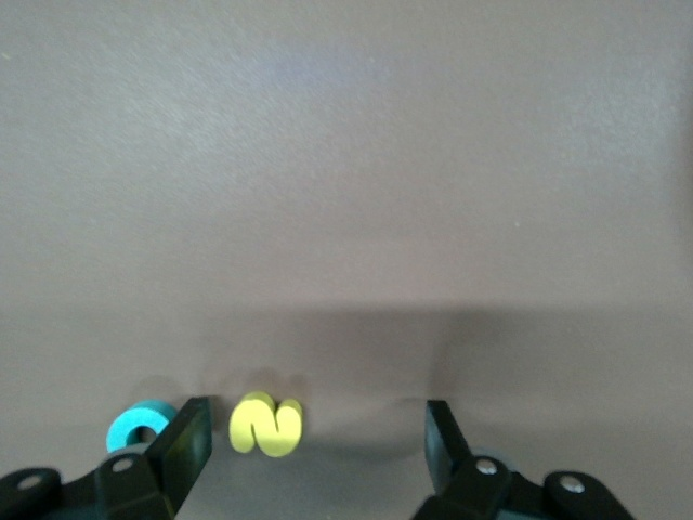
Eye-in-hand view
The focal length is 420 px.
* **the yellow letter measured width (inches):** 1.0
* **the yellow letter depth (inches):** 5.7
